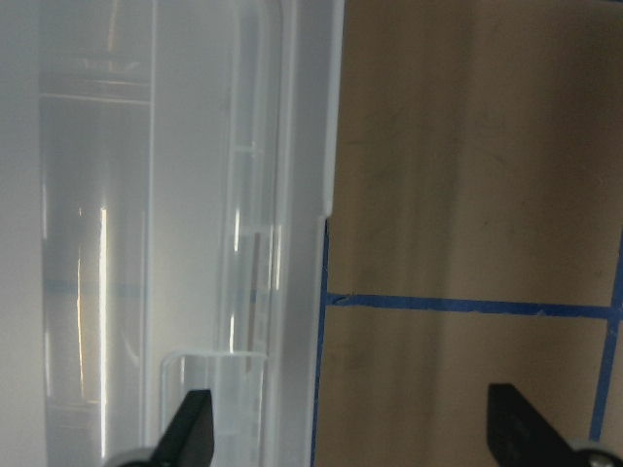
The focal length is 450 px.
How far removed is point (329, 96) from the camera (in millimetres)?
169

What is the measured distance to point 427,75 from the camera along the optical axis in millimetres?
328

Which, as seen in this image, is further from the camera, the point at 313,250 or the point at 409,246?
the point at 409,246

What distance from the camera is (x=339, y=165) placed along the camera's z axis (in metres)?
0.335

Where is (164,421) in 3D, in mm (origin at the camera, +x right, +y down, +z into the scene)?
(-83, 106, 254)

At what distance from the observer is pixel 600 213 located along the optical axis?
13.71 inches

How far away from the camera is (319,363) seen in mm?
354

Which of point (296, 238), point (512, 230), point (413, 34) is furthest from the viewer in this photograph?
point (512, 230)

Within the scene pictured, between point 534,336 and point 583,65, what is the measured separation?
0.685ft

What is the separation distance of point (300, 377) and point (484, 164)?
0.231 m

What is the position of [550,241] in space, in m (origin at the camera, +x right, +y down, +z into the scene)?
(0.183, 0.006, 0.350)

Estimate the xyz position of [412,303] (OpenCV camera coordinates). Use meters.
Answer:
(0.076, 0.054, 0.351)

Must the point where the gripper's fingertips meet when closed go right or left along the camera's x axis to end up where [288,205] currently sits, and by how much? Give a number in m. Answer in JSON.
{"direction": "left", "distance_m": 0.021}

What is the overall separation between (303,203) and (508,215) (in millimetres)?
229

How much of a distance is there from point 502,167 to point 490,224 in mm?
43

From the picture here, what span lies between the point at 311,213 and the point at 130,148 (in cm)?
15.7

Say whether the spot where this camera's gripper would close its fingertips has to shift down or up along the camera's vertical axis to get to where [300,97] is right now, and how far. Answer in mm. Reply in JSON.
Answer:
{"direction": "up", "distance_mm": 108}

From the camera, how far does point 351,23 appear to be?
0.322m

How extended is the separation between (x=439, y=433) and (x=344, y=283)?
0.487 feet

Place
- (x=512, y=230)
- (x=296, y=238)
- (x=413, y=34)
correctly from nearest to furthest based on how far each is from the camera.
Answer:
1. (x=296, y=238)
2. (x=413, y=34)
3. (x=512, y=230)

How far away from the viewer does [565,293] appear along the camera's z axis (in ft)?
1.167

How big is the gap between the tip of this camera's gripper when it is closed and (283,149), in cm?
9.3

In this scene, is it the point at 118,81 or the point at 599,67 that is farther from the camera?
the point at 599,67

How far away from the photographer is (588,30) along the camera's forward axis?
32.9 centimetres

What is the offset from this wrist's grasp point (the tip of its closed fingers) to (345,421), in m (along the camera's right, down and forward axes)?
(0.013, 0.093, 0.202)

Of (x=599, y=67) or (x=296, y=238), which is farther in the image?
(x=599, y=67)

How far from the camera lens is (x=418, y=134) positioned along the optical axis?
13.14 inches
